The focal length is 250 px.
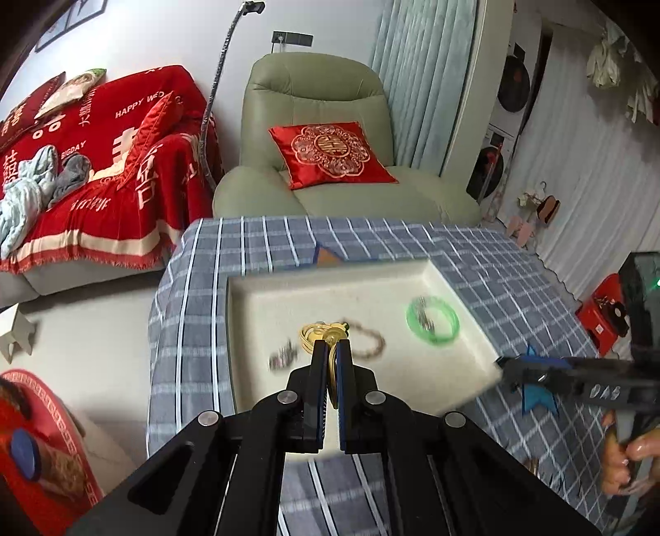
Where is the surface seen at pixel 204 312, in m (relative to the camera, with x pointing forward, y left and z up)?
(0.274, 0.153, -0.036)

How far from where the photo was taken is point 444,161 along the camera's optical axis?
1146 millimetres

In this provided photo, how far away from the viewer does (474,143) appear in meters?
1.103

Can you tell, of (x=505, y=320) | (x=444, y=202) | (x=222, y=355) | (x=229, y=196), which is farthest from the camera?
(x=444, y=202)

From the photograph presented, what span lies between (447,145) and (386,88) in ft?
1.764

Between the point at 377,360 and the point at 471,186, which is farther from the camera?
the point at 471,186

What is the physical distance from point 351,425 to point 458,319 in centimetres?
29.9

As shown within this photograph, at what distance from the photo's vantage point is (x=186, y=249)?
347 mm

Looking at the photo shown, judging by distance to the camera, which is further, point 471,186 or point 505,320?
point 471,186

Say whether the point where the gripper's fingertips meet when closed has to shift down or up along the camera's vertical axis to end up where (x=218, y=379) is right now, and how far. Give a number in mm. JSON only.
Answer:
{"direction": "down", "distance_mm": 62}

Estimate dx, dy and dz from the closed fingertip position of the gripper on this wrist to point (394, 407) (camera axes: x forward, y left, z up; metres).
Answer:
(-0.062, -0.019, -0.003)

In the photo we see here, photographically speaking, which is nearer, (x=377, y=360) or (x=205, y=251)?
(x=377, y=360)

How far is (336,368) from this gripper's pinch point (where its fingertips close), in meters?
0.032

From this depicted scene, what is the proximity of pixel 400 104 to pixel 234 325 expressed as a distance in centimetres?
143.3

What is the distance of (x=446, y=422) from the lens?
6.1 centimetres

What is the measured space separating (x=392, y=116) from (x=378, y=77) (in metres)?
0.254

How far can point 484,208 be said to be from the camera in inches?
76.89

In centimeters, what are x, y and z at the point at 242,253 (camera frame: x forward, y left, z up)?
(36.5, 13.6, 4.3)

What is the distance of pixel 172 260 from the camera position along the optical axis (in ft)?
1.217

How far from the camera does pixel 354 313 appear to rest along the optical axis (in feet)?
1.009

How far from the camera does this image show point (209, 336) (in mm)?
256

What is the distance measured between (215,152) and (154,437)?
1378 mm

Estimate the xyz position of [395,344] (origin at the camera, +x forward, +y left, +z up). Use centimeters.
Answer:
(28.1, -7.2, -7.2)

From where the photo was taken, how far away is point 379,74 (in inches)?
46.56

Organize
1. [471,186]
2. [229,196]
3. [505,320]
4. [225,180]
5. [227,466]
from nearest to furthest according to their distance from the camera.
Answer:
[227,466] → [505,320] → [229,196] → [225,180] → [471,186]

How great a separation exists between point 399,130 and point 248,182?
3.183ft

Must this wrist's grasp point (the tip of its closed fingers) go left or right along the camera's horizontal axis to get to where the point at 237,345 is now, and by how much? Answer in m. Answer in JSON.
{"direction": "left", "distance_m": 0.098}
